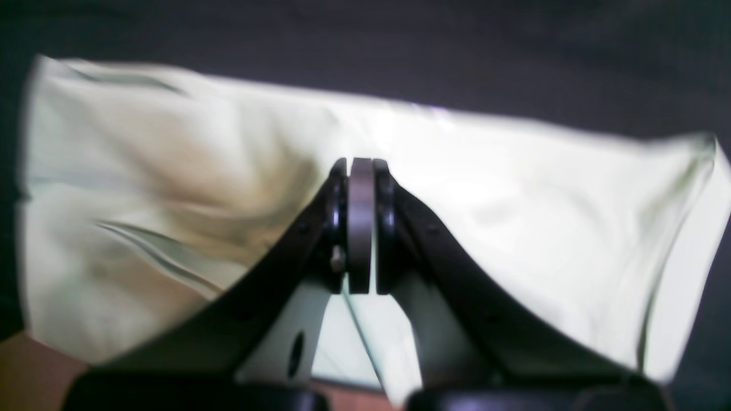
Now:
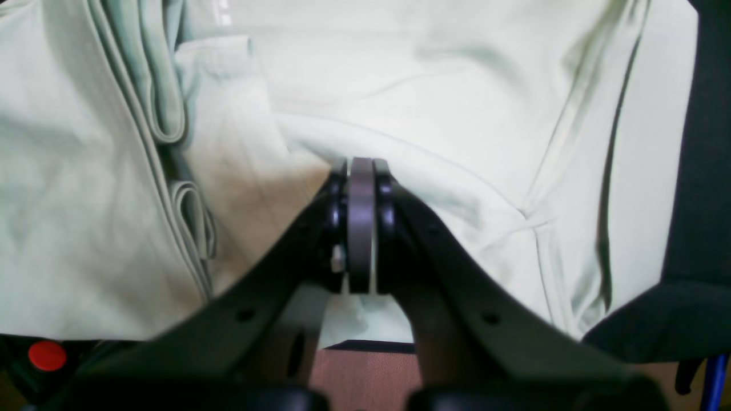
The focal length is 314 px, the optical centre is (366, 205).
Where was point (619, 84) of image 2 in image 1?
[671, 236]
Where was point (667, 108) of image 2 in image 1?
[703, 257]
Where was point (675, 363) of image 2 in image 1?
out of view
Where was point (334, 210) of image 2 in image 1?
on the gripper
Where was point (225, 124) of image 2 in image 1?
hidden
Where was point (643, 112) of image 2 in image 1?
[685, 258]
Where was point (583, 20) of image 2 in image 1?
[654, 189]
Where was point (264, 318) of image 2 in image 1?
on the gripper
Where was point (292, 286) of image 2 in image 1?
on the gripper
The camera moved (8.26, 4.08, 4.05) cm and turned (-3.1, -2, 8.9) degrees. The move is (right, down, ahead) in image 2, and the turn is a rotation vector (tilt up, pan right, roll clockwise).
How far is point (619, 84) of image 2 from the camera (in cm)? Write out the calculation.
In image 1: (671, 236)
Lens distortion: small
With the camera's turn undone = (671, 236) rotated by (3.1, 2, -8.9) degrees = (693, 170)
Shift in y = 170 - 84 = 86 px
Pixels from centre = 170 - 205 = -35 px
Depth = (focal length * move down - pixels from centre * move ahead) / shift = (314 * 4.08 - (-35) * 4.05) / 86 = (1281.12 - (-141.75)) / 86 = 1422.87 / 86 = 16.5 cm
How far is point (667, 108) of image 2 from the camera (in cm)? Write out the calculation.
In image 1: (703, 257)
Lens distortion: small
With the camera's turn undone = (703, 257) rotated by (3.1, 2, -8.9) degrees = (729, 186)
Shift in y = 186 - 108 = 78 px
Pixels from centre = 186 - 205 = -19 px
Depth = (focal length * move down - pixels from centre * move ahead) / shift = (314 * 4.08 - (-19) * 4.05) / 78 = (1281.12 - (-76.95)) / 78 = 1358.07 / 78 = 17.4 cm
